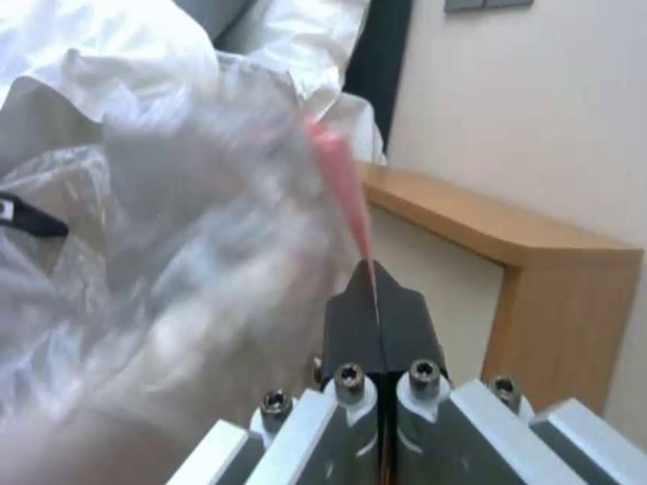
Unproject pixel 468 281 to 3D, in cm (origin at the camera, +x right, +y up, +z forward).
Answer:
(11.9, -2.4, 30.2)

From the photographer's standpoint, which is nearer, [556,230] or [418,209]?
[418,209]

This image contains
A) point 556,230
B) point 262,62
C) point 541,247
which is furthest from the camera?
point 262,62

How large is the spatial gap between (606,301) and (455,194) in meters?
0.20

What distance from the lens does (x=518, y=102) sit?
23.72 inches

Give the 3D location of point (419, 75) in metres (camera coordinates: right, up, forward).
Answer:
(0.200, 0.260, 0.771)

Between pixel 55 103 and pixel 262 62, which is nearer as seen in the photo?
pixel 55 103

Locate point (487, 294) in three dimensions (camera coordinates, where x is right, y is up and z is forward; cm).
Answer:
(13.0, -3.1, 29.0)

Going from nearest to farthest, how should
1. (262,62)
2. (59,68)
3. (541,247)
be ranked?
(541,247), (59,68), (262,62)

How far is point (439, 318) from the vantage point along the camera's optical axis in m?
0.33

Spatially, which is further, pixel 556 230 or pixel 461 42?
pixel 461 42

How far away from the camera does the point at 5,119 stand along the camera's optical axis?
34.7 centimetres

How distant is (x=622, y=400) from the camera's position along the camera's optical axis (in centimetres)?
47.9

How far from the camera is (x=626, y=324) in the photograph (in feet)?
1.57

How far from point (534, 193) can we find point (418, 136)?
0.859ft

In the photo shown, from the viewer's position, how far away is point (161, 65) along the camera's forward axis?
1.391 ft

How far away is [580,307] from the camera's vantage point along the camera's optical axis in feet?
1.18

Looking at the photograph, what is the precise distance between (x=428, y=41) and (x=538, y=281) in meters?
0.57

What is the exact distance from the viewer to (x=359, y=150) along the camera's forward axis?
76.5 centimetres

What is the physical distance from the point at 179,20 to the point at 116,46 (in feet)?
0.40

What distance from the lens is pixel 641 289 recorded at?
1.525 ft

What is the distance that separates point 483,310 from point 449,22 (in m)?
0.57

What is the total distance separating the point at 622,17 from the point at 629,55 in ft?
0.14
